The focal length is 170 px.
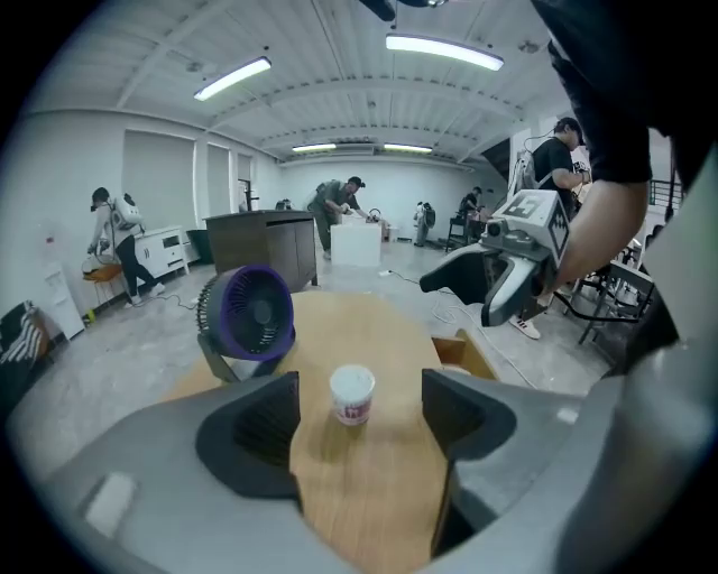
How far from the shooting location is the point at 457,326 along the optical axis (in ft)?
3.741

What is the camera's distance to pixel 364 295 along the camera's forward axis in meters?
0.567

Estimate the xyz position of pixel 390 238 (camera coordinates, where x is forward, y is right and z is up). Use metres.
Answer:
(5.030, 0.888, 1.555)

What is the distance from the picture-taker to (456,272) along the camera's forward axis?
21.4 centimetres

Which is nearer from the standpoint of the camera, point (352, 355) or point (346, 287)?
point (352, 355)

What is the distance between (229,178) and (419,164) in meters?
5.077

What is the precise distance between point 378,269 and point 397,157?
3920 mm

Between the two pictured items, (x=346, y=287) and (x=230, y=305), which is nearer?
(x=230, y=305)

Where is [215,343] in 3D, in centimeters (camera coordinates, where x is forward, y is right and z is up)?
(17.0, -18.6, -7.0)

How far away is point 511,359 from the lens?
2.642 ft

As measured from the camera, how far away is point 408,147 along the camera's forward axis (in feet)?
10.707

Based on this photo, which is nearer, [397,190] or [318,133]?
[318,133]

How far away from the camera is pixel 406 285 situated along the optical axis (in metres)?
1.832

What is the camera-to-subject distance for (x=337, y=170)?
4.527 m

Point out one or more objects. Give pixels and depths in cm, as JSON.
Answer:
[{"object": "cup", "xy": [351, 395], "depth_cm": 16.9}]

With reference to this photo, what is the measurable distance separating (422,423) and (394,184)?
18.219 feet

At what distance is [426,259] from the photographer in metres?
3.024

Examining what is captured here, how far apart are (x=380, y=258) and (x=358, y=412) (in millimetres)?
2829
